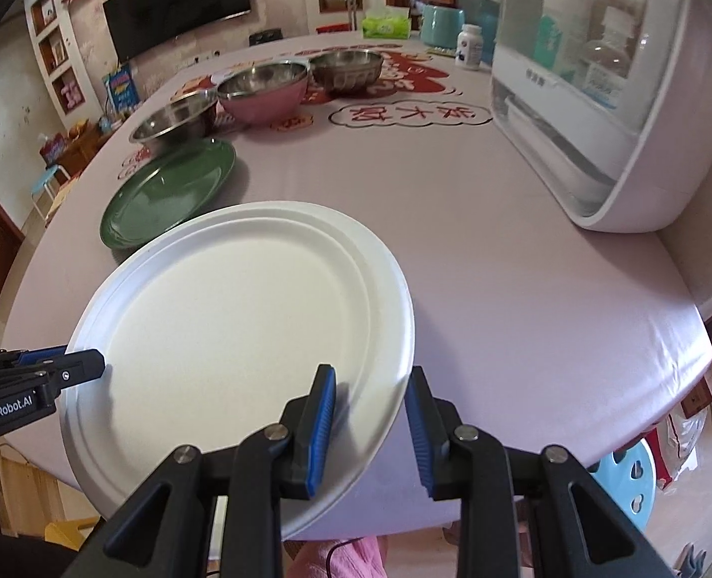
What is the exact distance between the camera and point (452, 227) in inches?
9.16

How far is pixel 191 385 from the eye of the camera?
143mm

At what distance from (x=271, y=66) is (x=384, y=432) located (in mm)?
456

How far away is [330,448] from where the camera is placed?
9.6 centimetres

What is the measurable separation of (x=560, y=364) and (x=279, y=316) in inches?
7.05

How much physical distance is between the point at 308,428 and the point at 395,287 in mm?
77

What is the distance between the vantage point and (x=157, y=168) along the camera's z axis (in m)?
0.309

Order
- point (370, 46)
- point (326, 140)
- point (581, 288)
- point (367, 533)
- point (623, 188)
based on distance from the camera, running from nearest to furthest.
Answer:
point (367, 533)
point (623, 188)
point (581, 288)
point (326, 140)
point (370, 46)

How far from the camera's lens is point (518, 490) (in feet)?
0.196

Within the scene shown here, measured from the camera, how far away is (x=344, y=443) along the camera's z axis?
0.097m

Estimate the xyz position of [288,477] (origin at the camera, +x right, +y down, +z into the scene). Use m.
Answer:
(-0.017, 0.046, 0.064)

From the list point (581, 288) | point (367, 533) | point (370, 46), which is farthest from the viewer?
point (370, 46)

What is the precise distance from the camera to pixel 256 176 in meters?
0.289

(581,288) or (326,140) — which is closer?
(581,288)

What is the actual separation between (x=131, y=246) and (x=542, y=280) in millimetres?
353

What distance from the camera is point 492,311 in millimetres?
191

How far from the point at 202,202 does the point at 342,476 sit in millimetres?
251

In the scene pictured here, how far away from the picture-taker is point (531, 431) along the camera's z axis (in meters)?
0.145

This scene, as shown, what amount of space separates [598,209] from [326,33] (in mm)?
986

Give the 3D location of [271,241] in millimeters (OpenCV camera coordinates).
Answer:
(-55, -31, 193)

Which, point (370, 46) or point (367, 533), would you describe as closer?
point (367, 533)

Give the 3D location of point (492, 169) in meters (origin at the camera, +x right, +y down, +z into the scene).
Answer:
(0.139, -0.124, 0.276)
